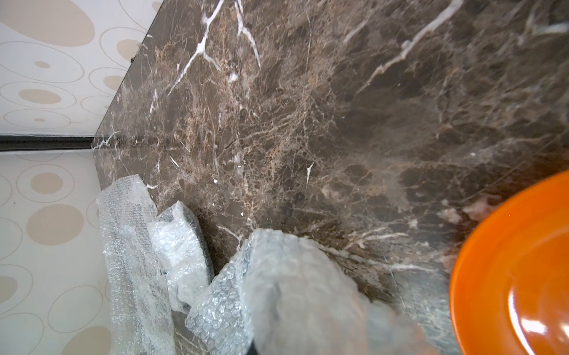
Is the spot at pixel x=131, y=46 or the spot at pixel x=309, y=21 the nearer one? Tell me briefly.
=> the spot at pixel x=309, y=21
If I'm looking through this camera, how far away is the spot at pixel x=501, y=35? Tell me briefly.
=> About 9.9cm.
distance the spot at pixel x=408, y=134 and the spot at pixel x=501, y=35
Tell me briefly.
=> They're about 5.7cm apart.
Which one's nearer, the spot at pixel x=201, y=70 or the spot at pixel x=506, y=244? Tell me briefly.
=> Should be the spot at pixel x=506, y=244.
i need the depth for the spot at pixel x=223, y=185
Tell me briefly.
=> 24.6cm from the camera.
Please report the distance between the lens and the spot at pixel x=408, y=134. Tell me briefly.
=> Estimated at 12.8cm.
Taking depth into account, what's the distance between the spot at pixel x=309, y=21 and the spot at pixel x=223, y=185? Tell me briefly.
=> Best guess: 17.9cm.
